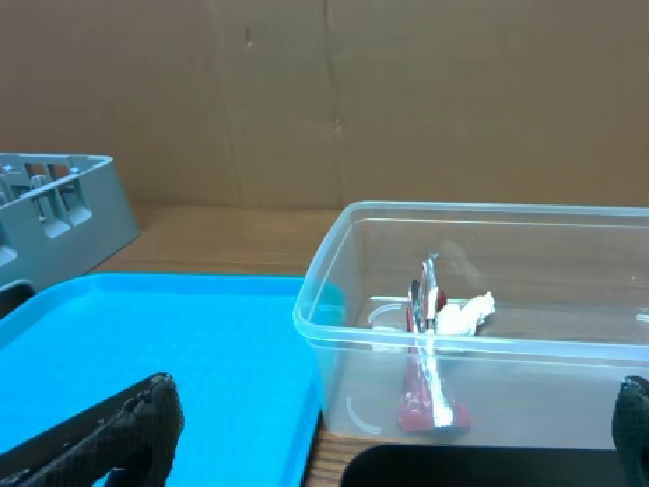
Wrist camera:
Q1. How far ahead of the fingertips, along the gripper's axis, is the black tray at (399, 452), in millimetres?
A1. Around 102 mm

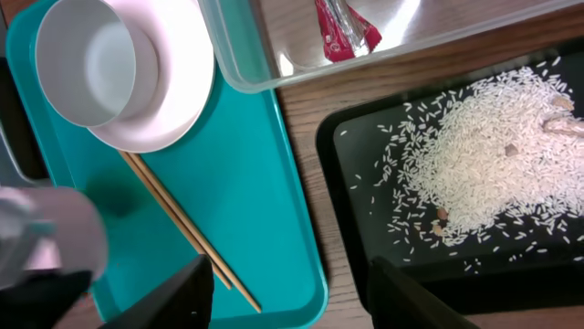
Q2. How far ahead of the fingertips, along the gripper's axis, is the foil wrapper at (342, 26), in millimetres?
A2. Around 187 mm

